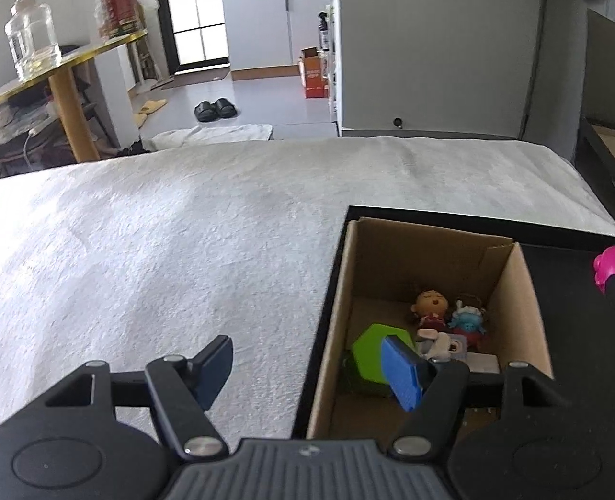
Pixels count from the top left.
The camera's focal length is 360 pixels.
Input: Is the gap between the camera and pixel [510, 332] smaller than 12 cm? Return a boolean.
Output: false
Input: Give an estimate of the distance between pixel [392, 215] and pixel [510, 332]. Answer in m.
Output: 0.21 m or so.
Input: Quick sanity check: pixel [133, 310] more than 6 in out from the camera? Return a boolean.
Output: true
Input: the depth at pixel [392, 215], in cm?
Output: The camera is 42 cm from pixel [392, 215].
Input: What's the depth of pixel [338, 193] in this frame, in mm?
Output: Roughly 503 mm.
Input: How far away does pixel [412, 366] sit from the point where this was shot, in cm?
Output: 10 cm, roughly.
